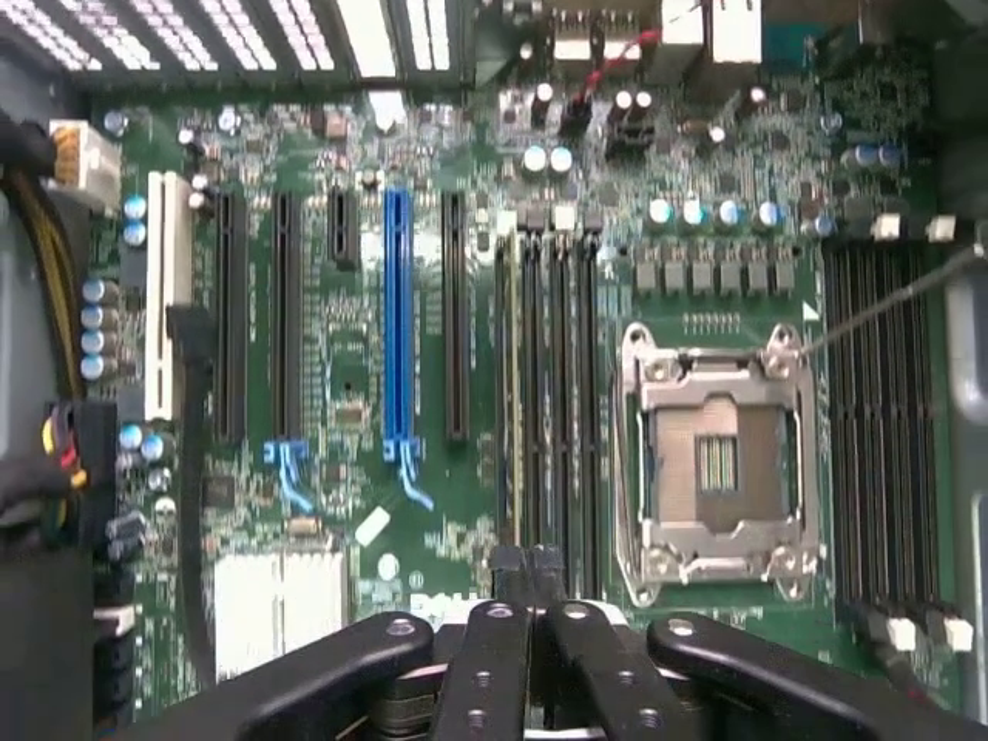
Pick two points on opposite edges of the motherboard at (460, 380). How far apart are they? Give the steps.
True size ~ 30.7 cm
Opposite edges: (118, 402), (936, 350)
Size in the image = sqrt((936 - 118)**2 + (402 - 350)**2) = 820 px
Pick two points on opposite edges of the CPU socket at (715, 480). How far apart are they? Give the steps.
True size ~ 8.4 cm
Opposite edges: (710, 349), (719, 581)
Size in the image = sqrt((719 - 710)**2 + (581 - 349)**2) = 232 px
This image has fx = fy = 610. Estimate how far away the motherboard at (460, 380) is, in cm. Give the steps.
Depth = focal length * true size / size in the image = 610 * 30.7 / 820 = 22.8 cm
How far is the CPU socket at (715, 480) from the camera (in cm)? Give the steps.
Depth = focal length * true size / size in the image = 610 * 8.4 / 232 = 22.1 cm
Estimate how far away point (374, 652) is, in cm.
9.3
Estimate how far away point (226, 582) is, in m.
0.212
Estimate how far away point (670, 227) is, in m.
0.229
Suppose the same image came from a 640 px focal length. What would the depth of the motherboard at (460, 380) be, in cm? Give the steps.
Depth = focal length * true size / size in the image = 640 * 30.7 / 820 = 24.0 cm
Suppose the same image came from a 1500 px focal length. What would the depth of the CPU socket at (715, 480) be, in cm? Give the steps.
Depth = focal length * true size / size in the image = 1500 * 8.4 / 232 = 54.3 cm
